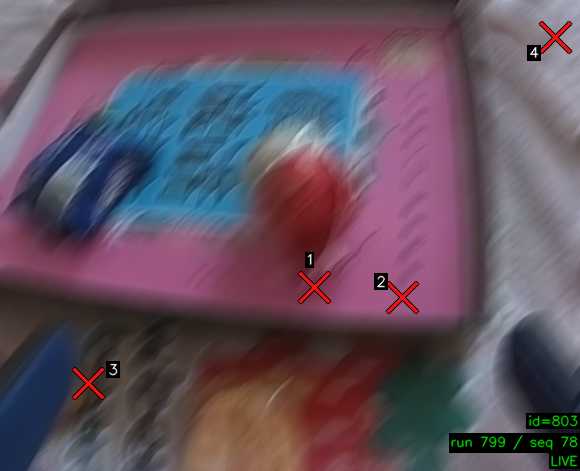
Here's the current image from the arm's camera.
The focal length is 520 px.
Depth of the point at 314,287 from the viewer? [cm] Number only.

24.2

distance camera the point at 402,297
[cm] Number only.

23.0

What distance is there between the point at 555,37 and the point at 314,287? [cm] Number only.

23.7

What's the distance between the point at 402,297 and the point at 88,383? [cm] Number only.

15.7

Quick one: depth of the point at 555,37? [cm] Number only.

29.9

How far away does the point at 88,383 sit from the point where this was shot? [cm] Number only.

23.4

